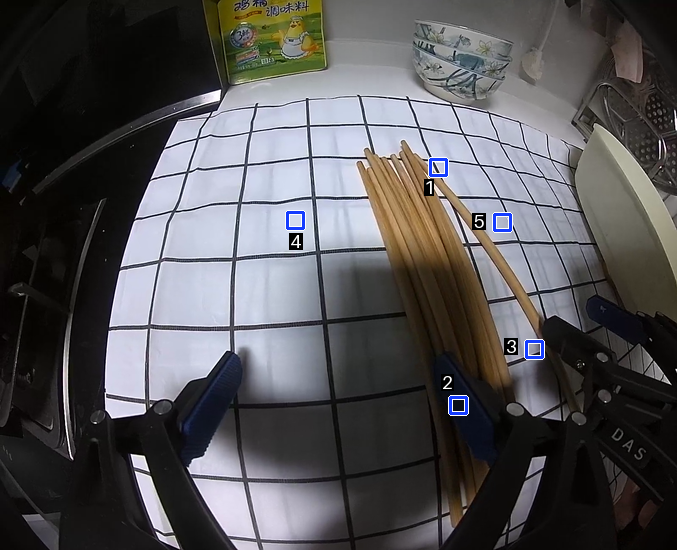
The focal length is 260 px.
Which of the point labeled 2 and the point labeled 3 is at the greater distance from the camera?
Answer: point labeled 3
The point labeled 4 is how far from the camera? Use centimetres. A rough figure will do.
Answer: 15
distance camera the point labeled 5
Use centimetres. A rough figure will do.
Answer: 16
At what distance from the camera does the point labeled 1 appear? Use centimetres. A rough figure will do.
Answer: 17
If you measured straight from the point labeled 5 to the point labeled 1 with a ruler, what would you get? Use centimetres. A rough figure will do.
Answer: 6
